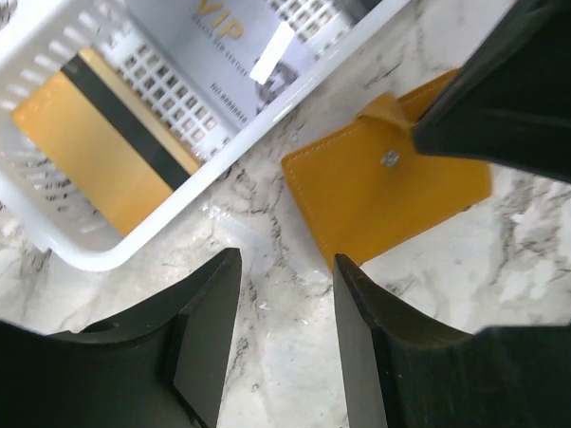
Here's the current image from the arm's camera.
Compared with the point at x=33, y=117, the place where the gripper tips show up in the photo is lower.
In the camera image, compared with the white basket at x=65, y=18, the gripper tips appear lower.
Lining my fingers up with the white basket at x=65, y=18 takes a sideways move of 10.1 centimeters left.
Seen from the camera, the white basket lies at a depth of 16.9 centimeters.
